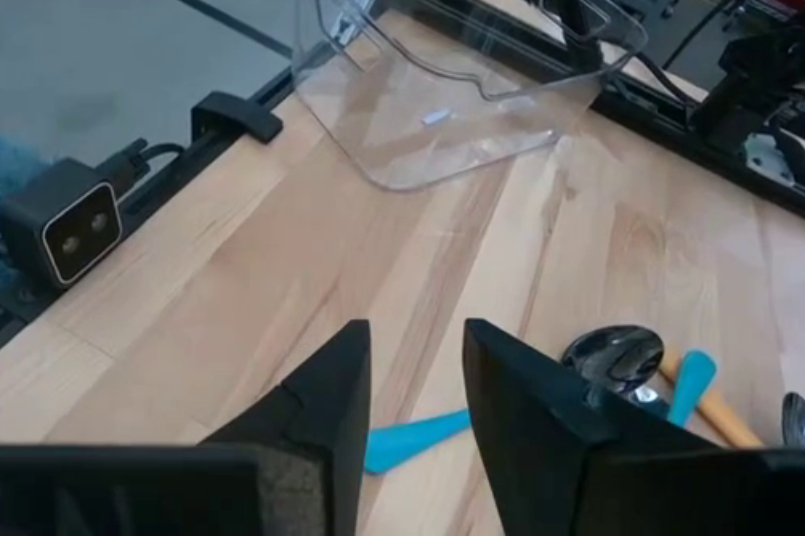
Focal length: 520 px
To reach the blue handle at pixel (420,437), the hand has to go right.
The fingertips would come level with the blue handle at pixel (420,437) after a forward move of 11.6 cm.
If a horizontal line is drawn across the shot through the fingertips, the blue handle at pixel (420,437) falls below it.
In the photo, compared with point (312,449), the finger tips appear higher.
